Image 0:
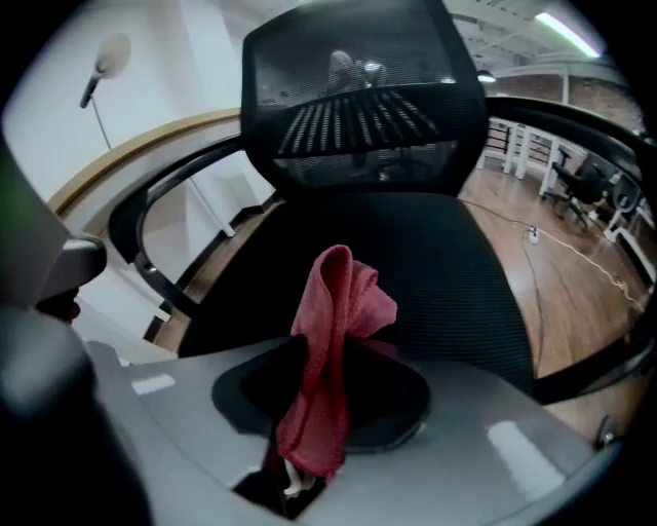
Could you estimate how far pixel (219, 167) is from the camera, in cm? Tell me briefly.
About 110.7 centimeters.
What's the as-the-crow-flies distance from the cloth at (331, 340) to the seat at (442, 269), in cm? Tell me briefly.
About 18.2 centimeters apart.
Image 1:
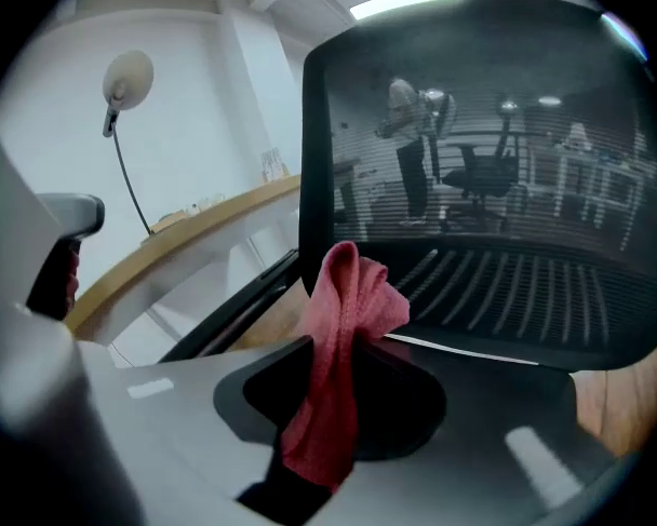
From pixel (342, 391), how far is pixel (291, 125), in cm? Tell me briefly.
Roughly 162.0 centimeters.
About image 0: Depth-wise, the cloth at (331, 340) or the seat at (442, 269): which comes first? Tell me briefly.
Should be the cloth.
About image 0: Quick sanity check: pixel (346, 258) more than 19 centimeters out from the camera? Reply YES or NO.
NO
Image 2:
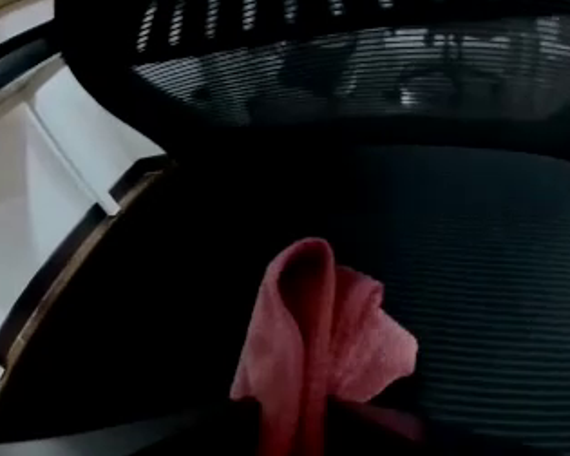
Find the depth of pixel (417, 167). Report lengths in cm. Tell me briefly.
About 20.4 centimeters from the camera.
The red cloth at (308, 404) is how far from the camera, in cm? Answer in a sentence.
The camera is 8.4 centimeters from the red cloth at (308, 404).
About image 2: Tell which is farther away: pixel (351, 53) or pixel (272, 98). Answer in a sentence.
That's pixel (272, 98).
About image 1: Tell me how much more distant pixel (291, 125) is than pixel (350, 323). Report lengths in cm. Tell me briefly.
Just about 100.6 centimeters.
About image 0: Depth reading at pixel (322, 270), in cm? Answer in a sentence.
It's 10.4 centimeters away.
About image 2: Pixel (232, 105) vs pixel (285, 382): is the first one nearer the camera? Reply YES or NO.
NO
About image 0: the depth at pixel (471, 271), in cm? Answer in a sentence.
That's 16.5 centimeters.
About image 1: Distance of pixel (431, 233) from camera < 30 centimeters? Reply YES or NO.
YES
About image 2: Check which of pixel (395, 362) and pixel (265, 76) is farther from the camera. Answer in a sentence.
My answer is pixel (265, 76).
